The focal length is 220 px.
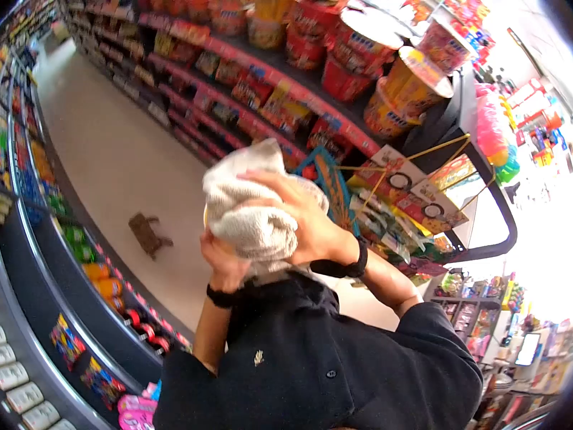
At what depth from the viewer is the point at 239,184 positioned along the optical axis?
25.9 cm

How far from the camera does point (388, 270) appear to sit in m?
0.355

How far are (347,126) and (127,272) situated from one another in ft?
5.034

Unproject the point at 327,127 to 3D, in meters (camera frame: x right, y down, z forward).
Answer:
(0.132, -0.278, 0.658)

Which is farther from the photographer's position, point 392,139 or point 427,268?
point 427,268

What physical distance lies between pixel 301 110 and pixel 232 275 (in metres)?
0.539

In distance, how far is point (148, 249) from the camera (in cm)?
122.4

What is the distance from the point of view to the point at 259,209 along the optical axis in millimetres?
227

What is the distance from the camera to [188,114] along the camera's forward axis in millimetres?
1097

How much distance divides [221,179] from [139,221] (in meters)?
1.228

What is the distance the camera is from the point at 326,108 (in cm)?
49.8

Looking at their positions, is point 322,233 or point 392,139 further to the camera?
point 392,139

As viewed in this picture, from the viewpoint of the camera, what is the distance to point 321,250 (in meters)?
0.297

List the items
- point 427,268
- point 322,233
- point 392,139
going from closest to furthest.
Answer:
point 322,233 → point 392,139 → point 427,268

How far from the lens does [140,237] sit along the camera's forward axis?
3.911ft

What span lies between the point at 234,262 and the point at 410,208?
0.467 m

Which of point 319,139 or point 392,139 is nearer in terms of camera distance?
point 392,139

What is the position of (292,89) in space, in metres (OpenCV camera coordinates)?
(0.019, -0.326, 0.505)

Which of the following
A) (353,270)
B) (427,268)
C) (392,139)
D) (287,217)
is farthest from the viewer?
(427,268)

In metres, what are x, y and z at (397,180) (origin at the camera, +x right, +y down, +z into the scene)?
(0.273, -0.085, 0.486)

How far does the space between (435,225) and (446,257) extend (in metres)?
0.175

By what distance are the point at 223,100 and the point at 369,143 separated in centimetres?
56.2

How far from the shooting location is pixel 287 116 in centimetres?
67.3
